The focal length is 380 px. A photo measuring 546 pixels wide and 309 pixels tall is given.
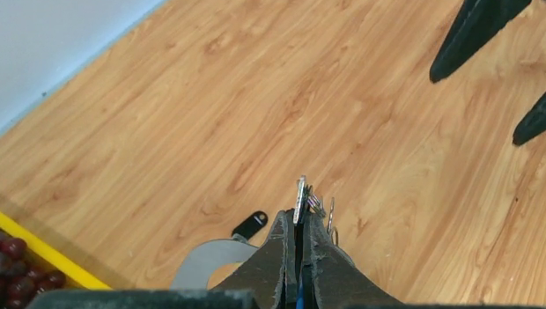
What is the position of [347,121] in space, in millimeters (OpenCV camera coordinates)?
(101, -44, 509)

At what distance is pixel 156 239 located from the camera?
0.452 meters

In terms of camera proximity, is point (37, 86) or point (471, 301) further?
point (37, 86)

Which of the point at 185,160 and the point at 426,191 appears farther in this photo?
the point at 185,160

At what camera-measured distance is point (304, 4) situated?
655 millimetres

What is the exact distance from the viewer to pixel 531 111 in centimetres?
16.3

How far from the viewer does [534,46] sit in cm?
54.2

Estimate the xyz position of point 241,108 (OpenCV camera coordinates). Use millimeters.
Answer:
(-43, -64, 545)

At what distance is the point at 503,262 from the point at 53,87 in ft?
2.207

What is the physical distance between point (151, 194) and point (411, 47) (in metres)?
0.430

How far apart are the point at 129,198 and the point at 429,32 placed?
49.9 cm

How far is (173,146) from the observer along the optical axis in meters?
0.523

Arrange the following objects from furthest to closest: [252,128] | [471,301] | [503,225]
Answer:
[252,128]
[503,225]
[471,301]

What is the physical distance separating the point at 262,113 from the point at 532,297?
15.25 inches

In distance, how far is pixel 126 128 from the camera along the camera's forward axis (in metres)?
0.552

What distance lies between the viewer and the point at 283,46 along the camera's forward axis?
60.6 centimetres

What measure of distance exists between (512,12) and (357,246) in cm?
28.1

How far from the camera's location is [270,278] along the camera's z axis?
0.083 meters

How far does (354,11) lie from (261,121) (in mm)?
263

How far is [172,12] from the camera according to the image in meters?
0.686

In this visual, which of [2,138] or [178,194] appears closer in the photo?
[178,194]

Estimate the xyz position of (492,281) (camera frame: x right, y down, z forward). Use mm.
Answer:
(230, 133, 374)

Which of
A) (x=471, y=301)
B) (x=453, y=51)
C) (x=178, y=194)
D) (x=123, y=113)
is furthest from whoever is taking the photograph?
(x=123, y=113)
